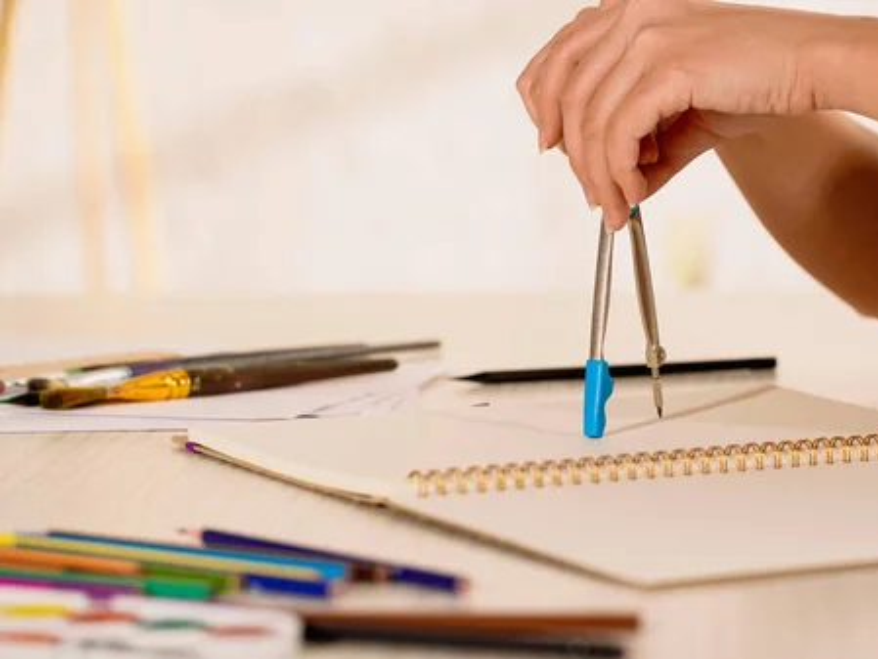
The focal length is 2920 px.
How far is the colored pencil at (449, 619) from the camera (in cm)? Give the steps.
Opposite edges: (303, 621), (641, 621)
True size across the line of sight: about 12.5 cm
Size in the image = 641 - 303 = 338 px
Depth = focal length * true size / size in the image = 2920 * 12.5 / 338 = 108.0 cm
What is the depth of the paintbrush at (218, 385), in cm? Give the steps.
Opposite edges: (37, 398), (398, 362)
True size across the line of sight: about 19.2 cm
Size in the image = sqrt((398 - 37)^2 + (398 - 362)^2) = 363 px
Depth = focal length * true size / size in the image = 2920 * 19.2 / 363 = 154.4 cm
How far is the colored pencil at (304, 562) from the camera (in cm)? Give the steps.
Opposite edges: (46, 532), (347, 576)
True size across the line of sight: about 11.8 cm
Size in the image = sqrt((347 - 46)^2 + (576 - 532)^2) = 304 px
Depth = focal length * true size / size in the image = 2920 * 11.8 / 304 = 113.3 cm
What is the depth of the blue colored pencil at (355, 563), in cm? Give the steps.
Opposite edges: (199, 536), (465, 589)
True size across the line of sight: about 10.5 cm
Size in the image = sqrt((465 - 199)^2 + (589 - 536)^2) = 271 px
Depth = focal length * true size / size in the image = 2920 * 10.5 / 271 = 113.1 cm
